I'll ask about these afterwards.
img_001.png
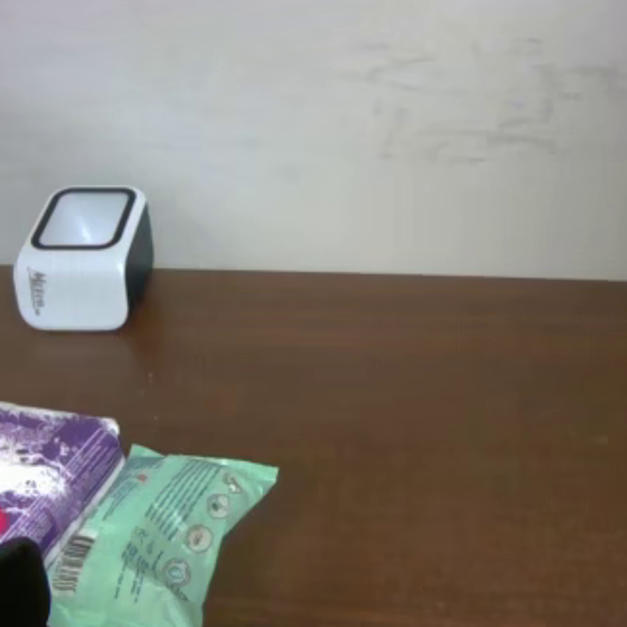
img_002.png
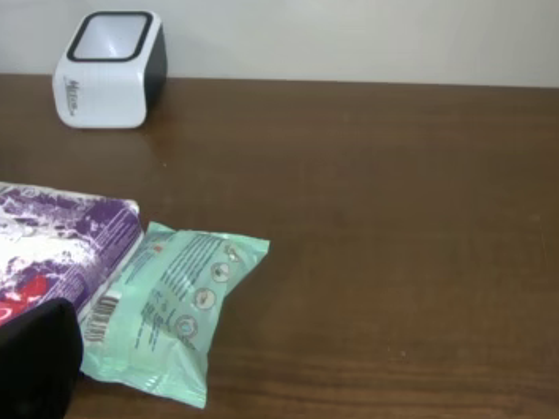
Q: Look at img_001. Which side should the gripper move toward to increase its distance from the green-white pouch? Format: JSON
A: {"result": "right"}
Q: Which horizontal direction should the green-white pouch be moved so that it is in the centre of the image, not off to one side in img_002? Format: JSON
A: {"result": "right"}
